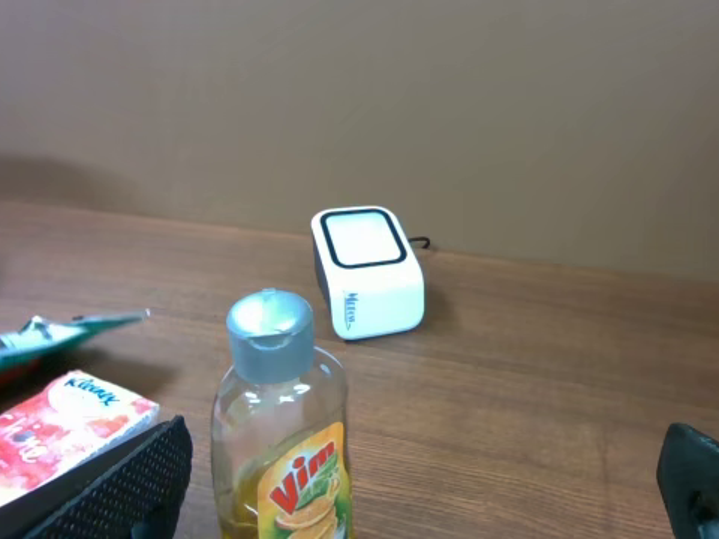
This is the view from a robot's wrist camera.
1. If this image were projected onto a thin screen and watched from behind the screen, would the bottle near [277, 425] appear to the right or left of the red packet near [86, 413]?
left
2. To slide the red packet near [86, 413] to the horizontal centre of the photo, which way should it move, left or right?
right
